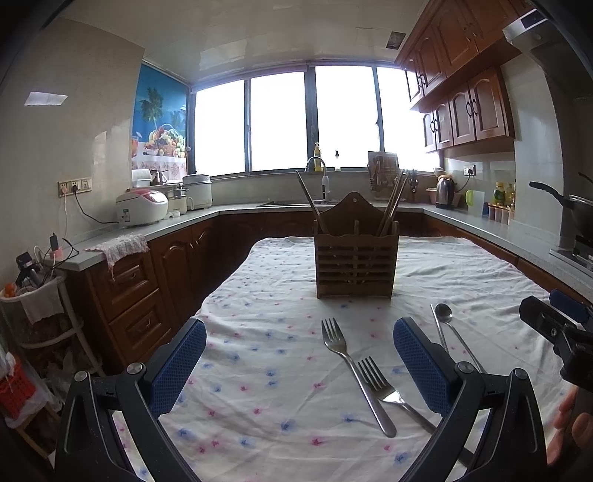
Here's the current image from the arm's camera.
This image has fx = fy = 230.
the surface at x=182, y=149 depth (from camera) - 1.94 metres
farther one between the surface at x=427, y=178 and the surface at x=238, y=412 - the surface at x=427, y=178
line length the surface at x=416, y=230 to the surface at x=427, y=178 - 0.74 metres
